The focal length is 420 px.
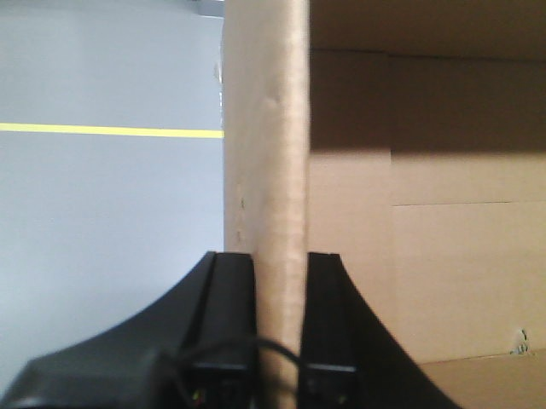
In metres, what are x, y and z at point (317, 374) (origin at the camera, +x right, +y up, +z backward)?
(0.009, -0.031, -0.068)

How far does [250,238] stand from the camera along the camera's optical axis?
11.7 centimetres

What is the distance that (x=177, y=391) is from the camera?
2.57 inches

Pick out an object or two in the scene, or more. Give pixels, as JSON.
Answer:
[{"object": "thin black cable", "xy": [248, 344]}]

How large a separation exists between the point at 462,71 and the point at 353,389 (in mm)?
418

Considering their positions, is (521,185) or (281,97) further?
(521,185)

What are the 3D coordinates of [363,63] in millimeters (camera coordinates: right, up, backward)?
(88, 106, -371)

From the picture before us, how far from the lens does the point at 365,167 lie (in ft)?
1.133

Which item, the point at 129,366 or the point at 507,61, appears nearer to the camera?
the point at 129,366

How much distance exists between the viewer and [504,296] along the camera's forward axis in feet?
1.277

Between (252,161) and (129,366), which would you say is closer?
(129,366)

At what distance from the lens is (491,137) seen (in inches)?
16.24

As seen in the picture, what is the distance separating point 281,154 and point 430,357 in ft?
1.065

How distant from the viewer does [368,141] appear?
1.134 ft

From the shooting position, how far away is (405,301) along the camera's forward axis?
1.159 ft

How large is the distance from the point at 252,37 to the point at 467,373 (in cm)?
32.6

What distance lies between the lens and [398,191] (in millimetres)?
371
